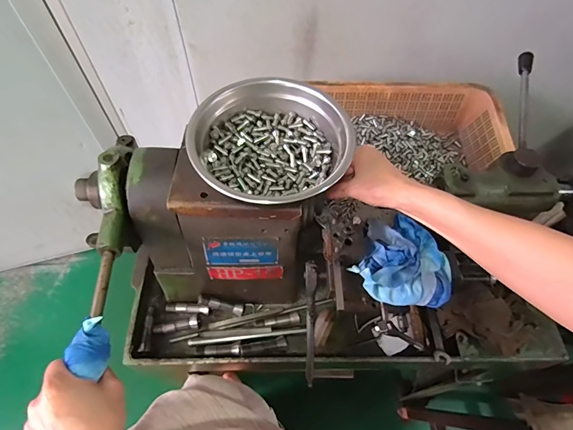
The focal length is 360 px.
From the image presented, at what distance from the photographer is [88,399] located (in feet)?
1.025

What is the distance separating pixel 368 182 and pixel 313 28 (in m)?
0.473

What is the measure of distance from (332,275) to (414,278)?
0.094 metres

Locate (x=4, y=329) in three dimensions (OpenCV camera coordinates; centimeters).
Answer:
(-100.0, 40.5, 126.1)

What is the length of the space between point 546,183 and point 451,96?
34.0cm

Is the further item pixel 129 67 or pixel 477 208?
pixel 129 67

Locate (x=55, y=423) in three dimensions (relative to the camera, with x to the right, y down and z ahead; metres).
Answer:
(-0.191, 0.172, 0.294)

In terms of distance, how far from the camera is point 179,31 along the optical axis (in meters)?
0.718

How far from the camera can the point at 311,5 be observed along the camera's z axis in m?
0.689

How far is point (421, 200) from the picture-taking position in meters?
0.377

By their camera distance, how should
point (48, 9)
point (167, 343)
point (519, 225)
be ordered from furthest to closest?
1. point (48, 9)
2. point (167, 343)
3. point (519, 225)

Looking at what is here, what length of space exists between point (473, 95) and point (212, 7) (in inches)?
21.46

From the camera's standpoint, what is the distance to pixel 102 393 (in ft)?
1.059

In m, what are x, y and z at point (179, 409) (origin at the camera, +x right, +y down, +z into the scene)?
(-0.117, 0.213, 0.389)

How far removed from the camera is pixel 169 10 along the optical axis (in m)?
0.678

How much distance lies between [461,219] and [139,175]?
1.165 ft

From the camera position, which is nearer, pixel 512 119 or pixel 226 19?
pixel 226 19

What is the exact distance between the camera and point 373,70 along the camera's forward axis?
820 millimetres

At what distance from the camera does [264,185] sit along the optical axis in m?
0.399

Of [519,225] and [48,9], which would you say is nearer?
[519,225]

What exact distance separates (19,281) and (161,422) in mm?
1312

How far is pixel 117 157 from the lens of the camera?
1.411ft

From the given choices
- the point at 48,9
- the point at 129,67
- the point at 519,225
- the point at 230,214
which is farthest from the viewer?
the point at 129,67
